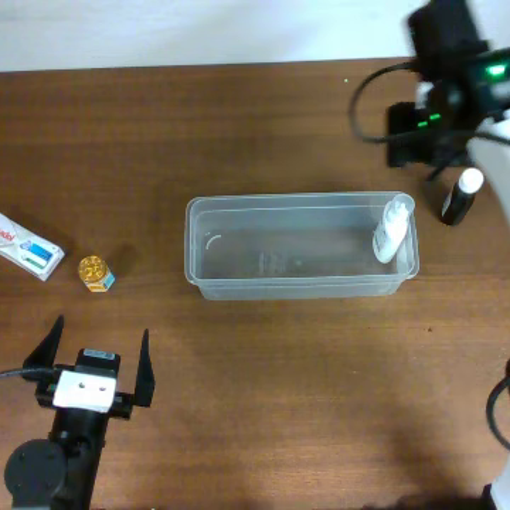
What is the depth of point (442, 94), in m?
0.535
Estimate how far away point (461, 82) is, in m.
0.536
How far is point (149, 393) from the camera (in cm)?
73.1
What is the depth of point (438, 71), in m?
0.594
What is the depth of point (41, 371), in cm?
69.4
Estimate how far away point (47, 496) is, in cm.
58.5
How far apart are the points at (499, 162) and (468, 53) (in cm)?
12.2
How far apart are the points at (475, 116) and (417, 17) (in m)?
0.140
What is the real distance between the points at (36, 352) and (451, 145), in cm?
48.9
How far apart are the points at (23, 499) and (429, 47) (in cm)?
55.6
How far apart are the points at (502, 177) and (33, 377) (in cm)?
51.7
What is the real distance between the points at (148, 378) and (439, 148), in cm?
39.9
